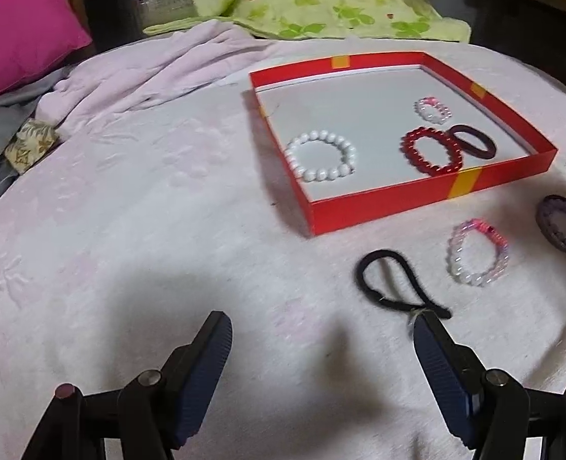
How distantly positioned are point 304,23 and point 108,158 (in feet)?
1.836

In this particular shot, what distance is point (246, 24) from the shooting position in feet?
1.918

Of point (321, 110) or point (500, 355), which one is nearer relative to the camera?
point (500, 355)

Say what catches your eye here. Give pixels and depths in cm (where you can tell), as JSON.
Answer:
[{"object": "black hair tie", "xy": [397, 283]}, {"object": "dark hair band", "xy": [475, 140]}, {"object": "red bead bracelet", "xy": [431, 151]}, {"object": "white bead bracelet", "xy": [320, 155]}, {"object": "small pink-white bracelet", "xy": [431, 110]}, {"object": "pink blanket", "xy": [168, 242], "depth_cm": 23.0}]

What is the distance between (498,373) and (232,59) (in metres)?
0.574

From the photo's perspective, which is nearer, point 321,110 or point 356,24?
point 321,110

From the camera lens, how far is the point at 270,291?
193mm

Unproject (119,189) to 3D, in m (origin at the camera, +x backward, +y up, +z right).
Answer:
(-0.287, 0.041, -0.168)

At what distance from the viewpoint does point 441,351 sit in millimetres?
81

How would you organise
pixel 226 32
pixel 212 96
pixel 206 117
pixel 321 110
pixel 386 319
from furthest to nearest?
1. pixel 226 32
2. pixel 212 96
3. pixel 206 117
4. pixel 321 110
5. pixel 386 319

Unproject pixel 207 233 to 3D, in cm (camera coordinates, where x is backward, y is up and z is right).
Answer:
(-23.1, -0.3, -5.8)

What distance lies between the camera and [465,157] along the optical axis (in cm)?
24.9

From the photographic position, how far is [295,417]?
5.58 inches

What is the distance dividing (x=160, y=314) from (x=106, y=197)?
0.162 m

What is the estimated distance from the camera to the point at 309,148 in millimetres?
279

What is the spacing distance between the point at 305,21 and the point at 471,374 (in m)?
0.783

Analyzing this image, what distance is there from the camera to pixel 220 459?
0.130 meters

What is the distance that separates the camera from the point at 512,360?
137 millimetres
